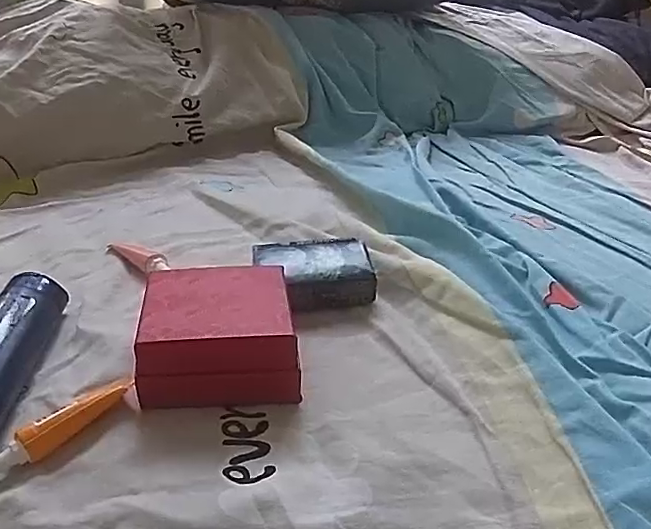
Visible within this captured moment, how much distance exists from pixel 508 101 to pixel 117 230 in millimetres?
438

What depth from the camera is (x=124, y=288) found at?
356mm

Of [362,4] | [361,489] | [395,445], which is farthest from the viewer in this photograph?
[362,4]

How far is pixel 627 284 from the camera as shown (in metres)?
0.370

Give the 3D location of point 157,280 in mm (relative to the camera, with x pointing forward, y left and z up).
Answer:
(289, 80, -6)

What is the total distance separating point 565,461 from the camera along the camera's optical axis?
0.738 feet

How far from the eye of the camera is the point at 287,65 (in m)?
0.617

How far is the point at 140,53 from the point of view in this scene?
57.8 cm

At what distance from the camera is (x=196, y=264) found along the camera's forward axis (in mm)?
377

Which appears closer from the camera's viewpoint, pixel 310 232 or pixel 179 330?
pixel 179 330

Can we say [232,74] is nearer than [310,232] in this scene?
No

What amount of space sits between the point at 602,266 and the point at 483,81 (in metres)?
0.329

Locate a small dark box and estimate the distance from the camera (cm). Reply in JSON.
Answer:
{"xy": [314, 273], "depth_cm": 32.4}

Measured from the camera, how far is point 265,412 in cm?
25.7

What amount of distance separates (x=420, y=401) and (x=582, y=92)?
55.5 centimetres

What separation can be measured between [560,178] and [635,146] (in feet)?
0.628

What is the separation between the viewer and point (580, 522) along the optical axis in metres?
0.199

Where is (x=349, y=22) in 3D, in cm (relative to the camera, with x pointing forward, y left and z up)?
(67.5, -3.7, 28.3)
